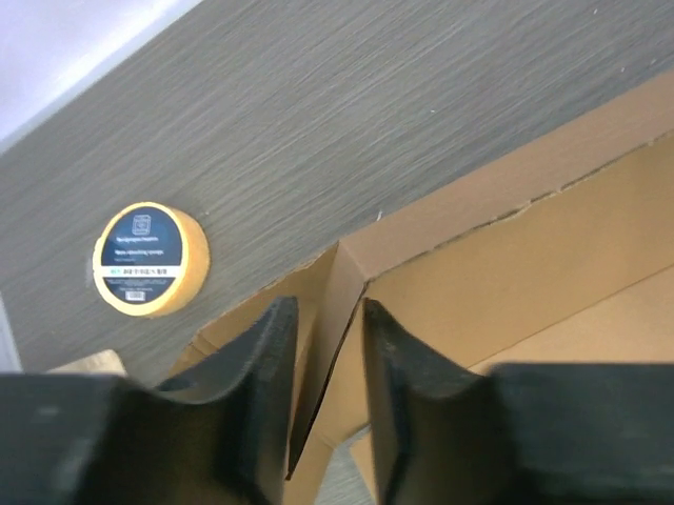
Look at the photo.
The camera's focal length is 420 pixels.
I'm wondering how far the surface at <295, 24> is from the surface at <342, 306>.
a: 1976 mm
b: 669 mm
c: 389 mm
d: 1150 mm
c
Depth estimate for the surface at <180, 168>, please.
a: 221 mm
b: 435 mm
b
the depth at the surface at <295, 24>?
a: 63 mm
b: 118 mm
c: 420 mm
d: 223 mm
c
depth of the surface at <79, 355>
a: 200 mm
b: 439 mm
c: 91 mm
b
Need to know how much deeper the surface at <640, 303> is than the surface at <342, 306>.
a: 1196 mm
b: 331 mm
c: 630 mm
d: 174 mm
d
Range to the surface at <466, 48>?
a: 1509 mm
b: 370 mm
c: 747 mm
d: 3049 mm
b
